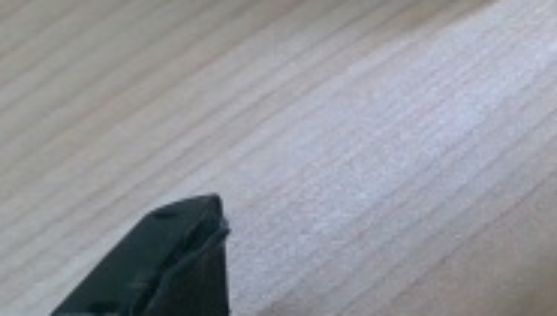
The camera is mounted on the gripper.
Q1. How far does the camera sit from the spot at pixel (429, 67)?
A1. 0.135 meters.

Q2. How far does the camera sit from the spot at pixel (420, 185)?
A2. 0.122 meters.

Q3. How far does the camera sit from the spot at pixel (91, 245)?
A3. 0.125 meters.

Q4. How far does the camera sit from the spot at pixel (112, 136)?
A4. 0.137 meters.

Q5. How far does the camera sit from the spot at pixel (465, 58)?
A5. 0.135 meters.

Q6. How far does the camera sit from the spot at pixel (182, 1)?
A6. 0.152 meters.

